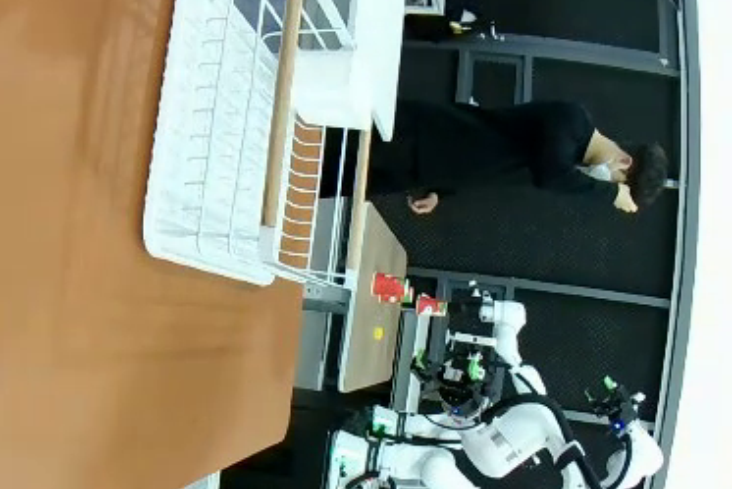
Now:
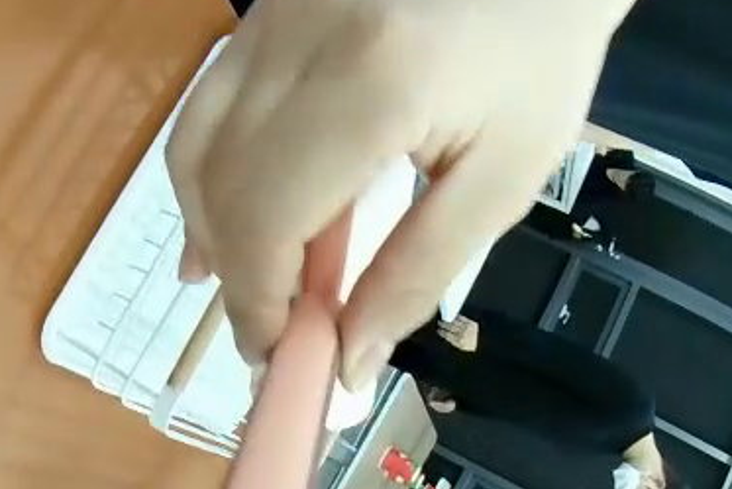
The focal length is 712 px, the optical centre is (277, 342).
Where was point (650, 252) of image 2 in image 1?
[531, 23]
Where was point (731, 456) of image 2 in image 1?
[675, 180]
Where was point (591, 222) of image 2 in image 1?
[466, 15]
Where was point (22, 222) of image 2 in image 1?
[107, 155]
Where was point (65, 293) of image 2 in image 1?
[148, 199]
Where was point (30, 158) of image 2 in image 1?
[99, 104]
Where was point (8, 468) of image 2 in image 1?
[148, 355]
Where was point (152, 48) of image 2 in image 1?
out of view
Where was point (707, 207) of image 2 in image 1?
out of view
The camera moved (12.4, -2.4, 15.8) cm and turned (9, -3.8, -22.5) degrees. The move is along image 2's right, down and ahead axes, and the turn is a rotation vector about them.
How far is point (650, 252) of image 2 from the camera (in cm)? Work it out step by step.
Same point in image 1: (531, 23)
Lens distortion: too large to triangulate
Depth: about 440.4 cm
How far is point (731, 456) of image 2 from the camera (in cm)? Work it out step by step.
Same point in image 1: (675, 180)
Lens distortion: too large to triangulate
Depth: about 390.1 cm
